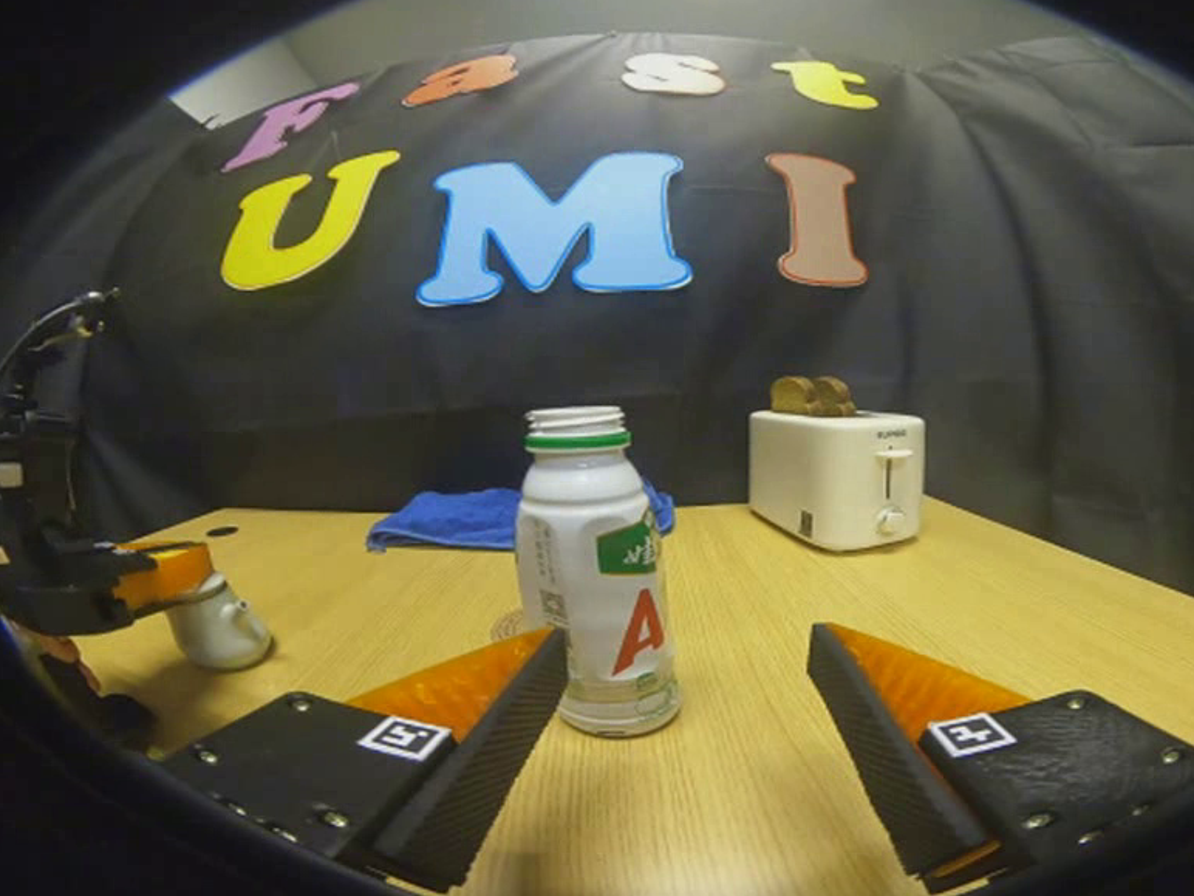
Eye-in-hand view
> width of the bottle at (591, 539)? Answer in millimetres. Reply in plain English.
Width-wise, the bottle at (591, 539) comes in at 51 millimetres.
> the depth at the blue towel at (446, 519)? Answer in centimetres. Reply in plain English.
The camera is separated from the blue towel at (446, 519) by 50.6 centimetres.
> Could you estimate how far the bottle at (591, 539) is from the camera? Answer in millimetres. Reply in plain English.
Relative to the camera, the bottle at (591, 539) sits at a depth of 164 millimetres.
